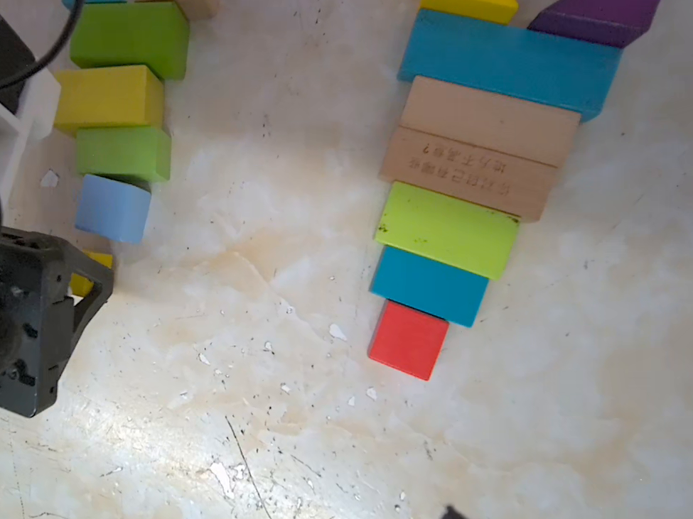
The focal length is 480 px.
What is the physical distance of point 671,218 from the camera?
0.280 metres

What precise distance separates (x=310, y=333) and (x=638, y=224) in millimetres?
162

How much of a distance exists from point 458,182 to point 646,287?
0.323 ft

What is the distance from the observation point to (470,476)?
27.4cm

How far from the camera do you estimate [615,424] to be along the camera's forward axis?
0.276 meters

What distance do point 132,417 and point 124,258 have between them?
93 mm

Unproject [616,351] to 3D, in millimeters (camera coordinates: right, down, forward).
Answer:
(122, 42, 278)

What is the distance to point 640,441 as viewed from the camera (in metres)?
0.277

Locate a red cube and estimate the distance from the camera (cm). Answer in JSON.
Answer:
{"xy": [409, 341], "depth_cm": 25.9}

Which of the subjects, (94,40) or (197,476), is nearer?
(94,40)

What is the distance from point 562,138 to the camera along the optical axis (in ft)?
0.868

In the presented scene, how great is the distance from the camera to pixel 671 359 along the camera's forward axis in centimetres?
27.8

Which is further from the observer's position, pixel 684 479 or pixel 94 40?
pixel 684 479

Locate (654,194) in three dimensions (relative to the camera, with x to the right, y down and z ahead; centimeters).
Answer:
(13.7, -2.7, 28.0)

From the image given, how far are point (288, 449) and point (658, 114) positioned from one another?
23.7cm

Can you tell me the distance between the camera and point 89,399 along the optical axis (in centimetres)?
26.8

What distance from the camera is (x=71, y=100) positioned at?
0.796ft
